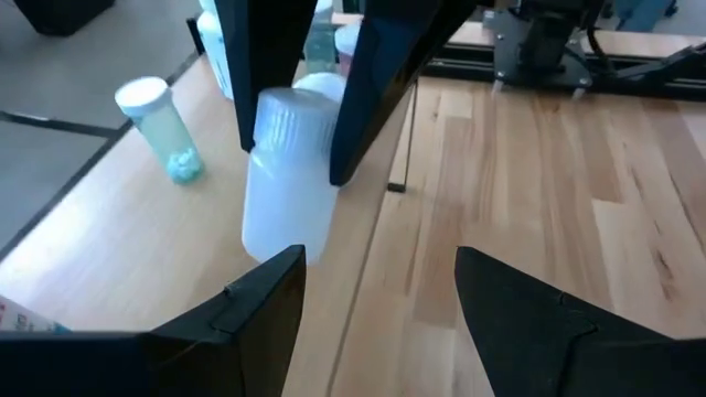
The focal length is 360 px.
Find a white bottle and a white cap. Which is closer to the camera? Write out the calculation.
White bottle: at (290, 192), depth ≈ 12.0 cm
White cap: at (143, 94), depth ≈ 18.9 cm
Depths: 12.0 < 18.9
Answer: white bottle
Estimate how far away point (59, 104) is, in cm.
194.0
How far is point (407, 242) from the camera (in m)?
0.36
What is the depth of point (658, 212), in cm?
37.0
